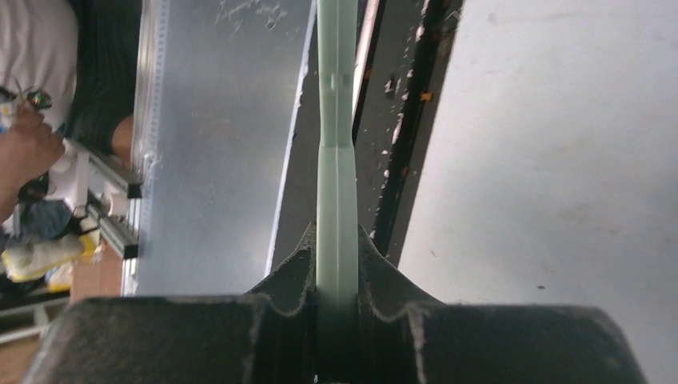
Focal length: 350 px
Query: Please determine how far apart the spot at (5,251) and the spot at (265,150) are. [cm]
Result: 240.5 cm.
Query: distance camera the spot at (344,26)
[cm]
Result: 8.1 cm.
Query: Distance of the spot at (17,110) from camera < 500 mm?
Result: No.
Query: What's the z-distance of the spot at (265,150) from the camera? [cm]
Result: 38.7 cm.
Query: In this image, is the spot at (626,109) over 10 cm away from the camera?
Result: Yes.
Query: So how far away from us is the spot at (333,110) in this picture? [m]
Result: 0.086 m.
